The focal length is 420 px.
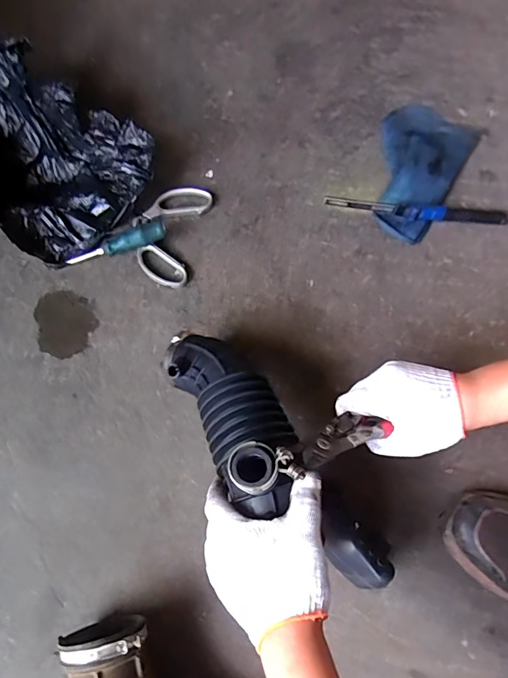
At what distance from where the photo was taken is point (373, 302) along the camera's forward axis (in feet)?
2.189

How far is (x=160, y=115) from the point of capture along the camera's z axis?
78.3cm

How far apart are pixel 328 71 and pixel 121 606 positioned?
0.945m

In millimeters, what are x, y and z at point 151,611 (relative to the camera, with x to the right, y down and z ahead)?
(-125, 333, 450)

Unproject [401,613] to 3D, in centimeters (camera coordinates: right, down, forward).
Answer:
(18.1, 34.1, 48.9)

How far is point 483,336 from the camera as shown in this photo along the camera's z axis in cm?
66.8

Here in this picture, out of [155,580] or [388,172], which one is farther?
[388,172]

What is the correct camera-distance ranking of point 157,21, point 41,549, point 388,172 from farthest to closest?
point 157,21
point 388,172
point 41,549

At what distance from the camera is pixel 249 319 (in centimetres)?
62.4

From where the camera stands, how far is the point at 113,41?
0.848 metres

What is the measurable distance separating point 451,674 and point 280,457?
1.238 feet

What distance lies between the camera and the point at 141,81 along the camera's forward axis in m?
0.818

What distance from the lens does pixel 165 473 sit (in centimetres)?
52.4

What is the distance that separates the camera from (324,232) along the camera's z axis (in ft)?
2.327

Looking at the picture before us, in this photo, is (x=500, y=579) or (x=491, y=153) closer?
(x=500, y=579)

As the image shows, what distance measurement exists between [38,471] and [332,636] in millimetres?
426

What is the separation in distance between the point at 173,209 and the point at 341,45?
484mm

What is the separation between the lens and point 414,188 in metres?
0.744

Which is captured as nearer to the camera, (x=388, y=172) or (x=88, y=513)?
(x=88, y=513)

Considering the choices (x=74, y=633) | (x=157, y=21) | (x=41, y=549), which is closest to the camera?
(x=74, y=633)

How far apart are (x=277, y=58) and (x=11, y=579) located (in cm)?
97.3

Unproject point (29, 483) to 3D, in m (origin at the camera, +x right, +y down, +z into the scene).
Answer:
(-0.298, 0.193, 0.500)

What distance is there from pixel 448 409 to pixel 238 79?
2.282 ft
